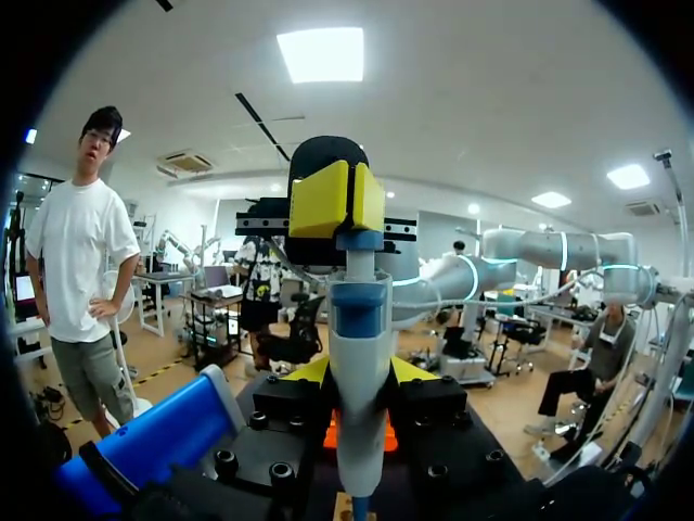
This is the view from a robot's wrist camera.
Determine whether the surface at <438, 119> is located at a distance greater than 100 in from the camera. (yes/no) No.
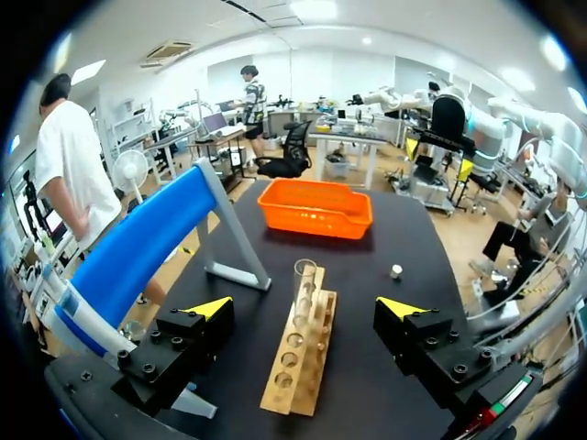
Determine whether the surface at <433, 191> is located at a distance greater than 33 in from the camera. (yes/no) Yes.
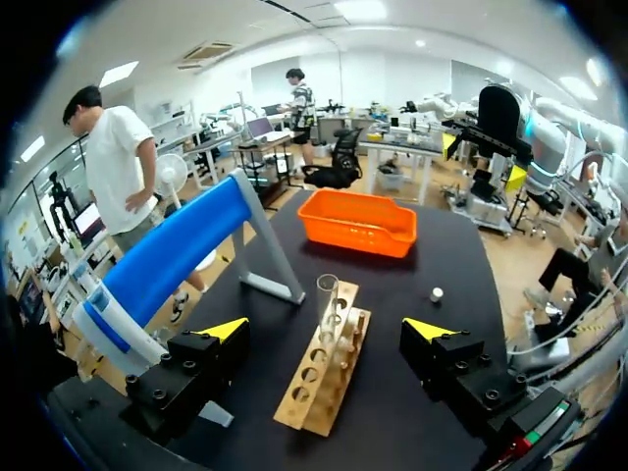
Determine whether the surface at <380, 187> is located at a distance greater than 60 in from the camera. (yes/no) Yes.
